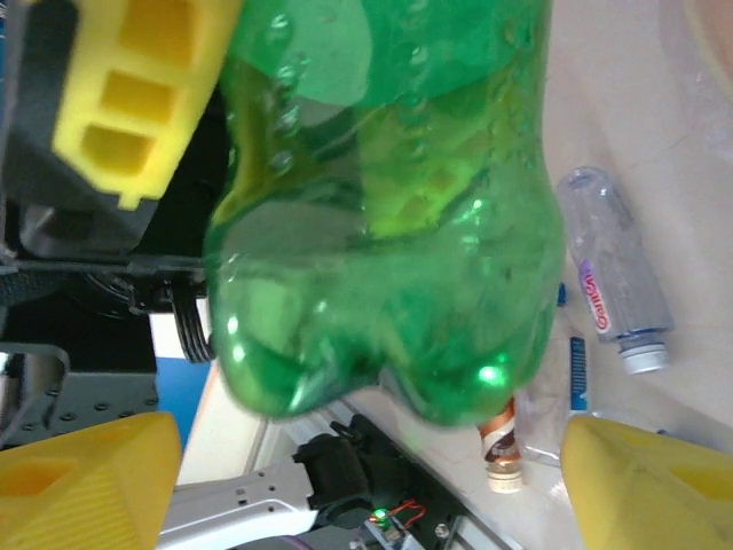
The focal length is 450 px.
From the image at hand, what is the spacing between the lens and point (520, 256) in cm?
8.1

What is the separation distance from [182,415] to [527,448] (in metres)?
0.529

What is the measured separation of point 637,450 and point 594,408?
0.375m

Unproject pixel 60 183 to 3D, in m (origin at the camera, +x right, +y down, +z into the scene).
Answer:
(-0.050, -0.015, 0.074)

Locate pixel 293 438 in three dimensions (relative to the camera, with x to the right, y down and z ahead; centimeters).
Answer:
(-11.5, 26.5, 73.0)

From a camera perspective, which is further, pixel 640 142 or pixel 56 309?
pixel 640 142

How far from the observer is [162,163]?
0.078 metres

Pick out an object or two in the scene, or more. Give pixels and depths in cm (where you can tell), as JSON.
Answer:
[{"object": "clear bottle", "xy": [613, 275]}, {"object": "brown bottle", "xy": [501, 453], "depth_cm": 42.3}]

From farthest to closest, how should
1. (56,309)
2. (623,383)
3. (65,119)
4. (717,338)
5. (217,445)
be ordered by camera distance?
(217,445) > (623,383) > (717,338) > (56,309) > (65,119)

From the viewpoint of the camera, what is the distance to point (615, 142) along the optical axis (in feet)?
1.407

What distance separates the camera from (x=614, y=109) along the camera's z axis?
1.426 ft

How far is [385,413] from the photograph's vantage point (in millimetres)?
591

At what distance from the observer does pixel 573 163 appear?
45.7cm

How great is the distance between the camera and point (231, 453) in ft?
2.537

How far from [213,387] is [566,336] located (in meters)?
0.538

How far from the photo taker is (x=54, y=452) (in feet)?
0.238

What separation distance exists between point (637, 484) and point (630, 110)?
1.486 ft

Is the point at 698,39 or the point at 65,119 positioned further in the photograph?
the point at 698,39
